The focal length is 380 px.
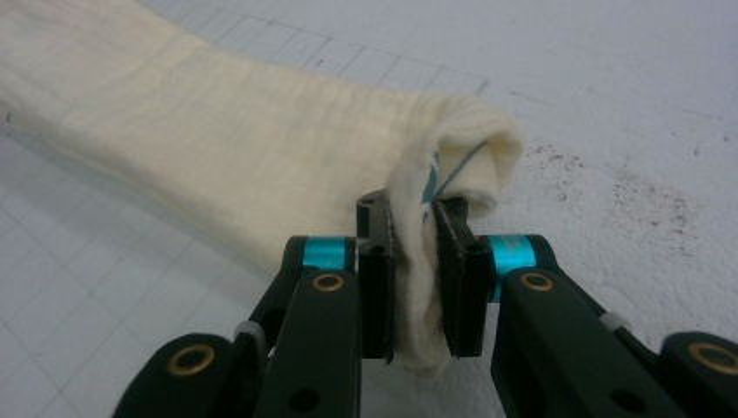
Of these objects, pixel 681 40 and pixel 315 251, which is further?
pixel 681 40

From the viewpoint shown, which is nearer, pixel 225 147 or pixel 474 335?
pixel 474 335

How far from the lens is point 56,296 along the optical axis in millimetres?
131

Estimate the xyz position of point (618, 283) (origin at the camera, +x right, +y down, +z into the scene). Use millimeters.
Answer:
(67, 19, 100)

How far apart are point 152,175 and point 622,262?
15.0 cm

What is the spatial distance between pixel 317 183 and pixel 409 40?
89mm

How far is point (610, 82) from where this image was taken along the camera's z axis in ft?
0.440

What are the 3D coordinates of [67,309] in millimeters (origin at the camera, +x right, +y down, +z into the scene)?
(-102, 34, 127)

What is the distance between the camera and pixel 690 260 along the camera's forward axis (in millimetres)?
99

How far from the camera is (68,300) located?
0.129 meters

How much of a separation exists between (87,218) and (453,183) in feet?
0.464

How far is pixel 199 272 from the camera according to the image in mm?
125

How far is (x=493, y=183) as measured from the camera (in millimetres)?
100

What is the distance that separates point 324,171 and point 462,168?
44 millimetres

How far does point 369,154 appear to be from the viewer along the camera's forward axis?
11.9 cm

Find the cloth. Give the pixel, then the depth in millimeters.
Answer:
(216,131), 139 millimeters

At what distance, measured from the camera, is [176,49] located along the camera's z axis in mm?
173

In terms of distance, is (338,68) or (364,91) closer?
(364,91)
